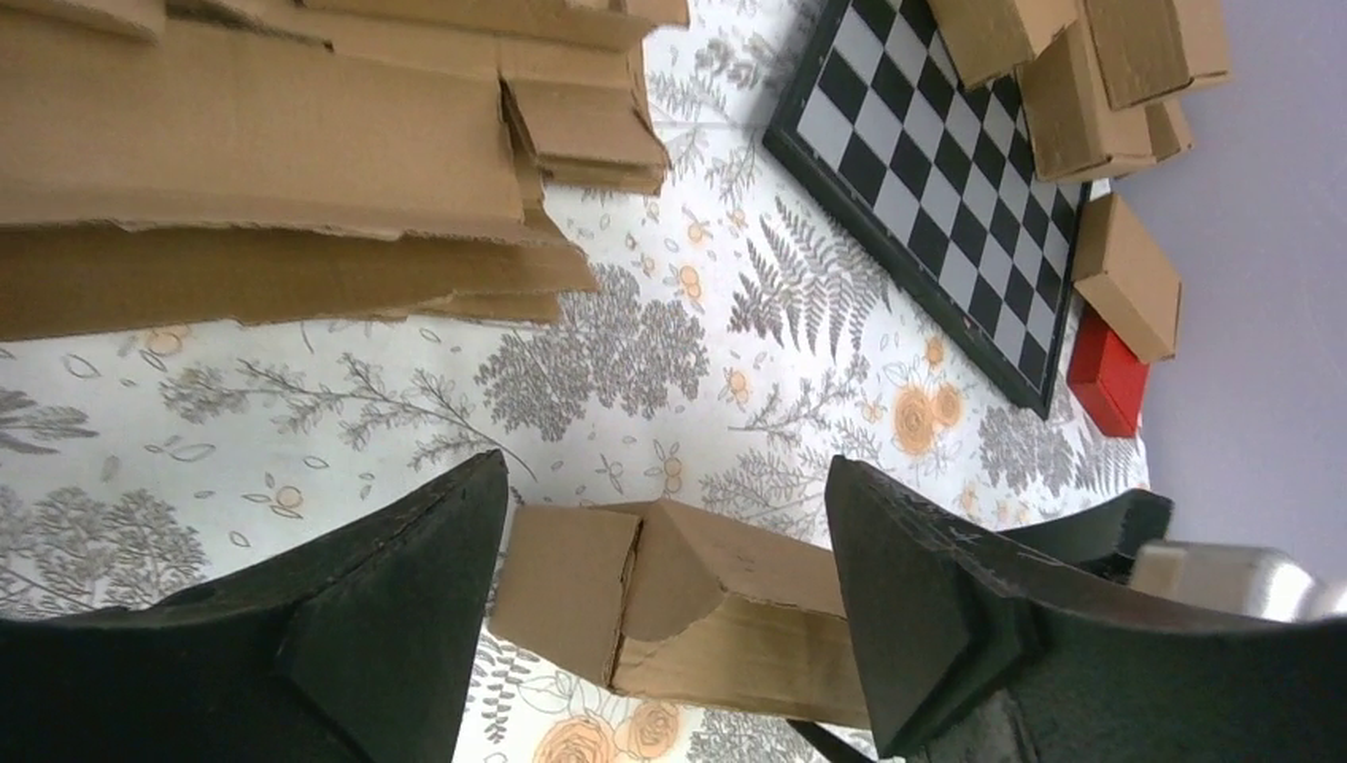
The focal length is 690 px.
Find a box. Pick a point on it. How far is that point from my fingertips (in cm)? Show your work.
Where the fingertips would meet: pixel (666, 475), depth ~ 14.9 cm
Box: pixel (675, 603), depth ~ 18.6 cm
Forward = object depth - fingertip depth = 18.6 - 14.9 = 3.7 cm
Right of the fingertips ~ 0.2 cm
Down from the fingertips ~ 4.0 cm
Straight-line distance = sqrt(forward**2 + right**2 + down**2) = sqrt(3.7**2 + 0.2**2 + 4.0**2) = 5.5 cm
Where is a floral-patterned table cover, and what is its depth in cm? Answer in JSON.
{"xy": [208, 441], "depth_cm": 22.1}
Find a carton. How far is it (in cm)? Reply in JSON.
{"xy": [1092, 139], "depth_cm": 50.1}
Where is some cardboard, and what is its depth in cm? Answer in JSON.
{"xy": [1161, 43], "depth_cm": 47.4}
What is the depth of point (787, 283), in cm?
38.8
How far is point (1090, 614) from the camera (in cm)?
6.3
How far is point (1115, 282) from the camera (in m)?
0.54
